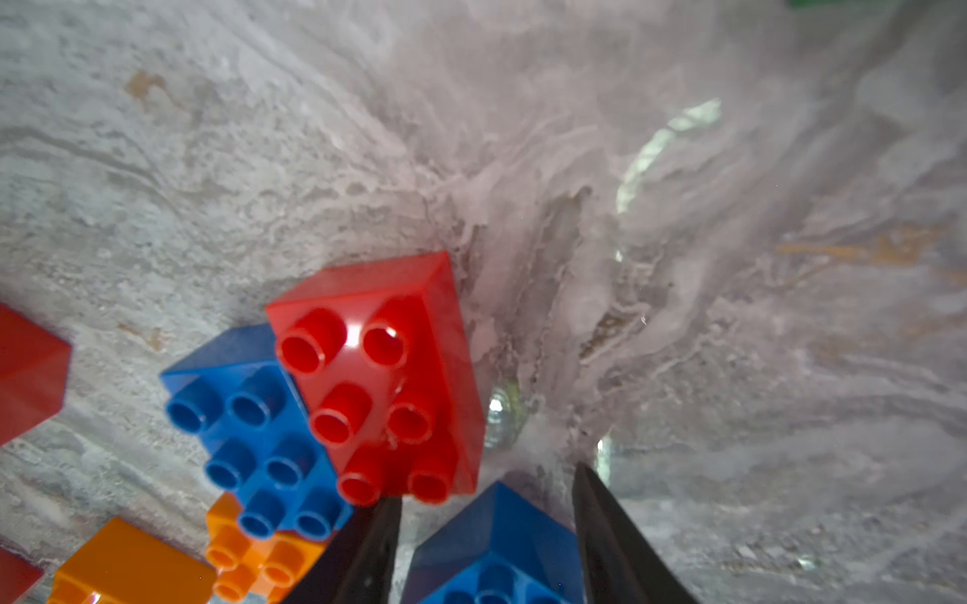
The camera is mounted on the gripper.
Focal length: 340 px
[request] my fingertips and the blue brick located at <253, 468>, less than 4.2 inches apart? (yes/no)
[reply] Yes.
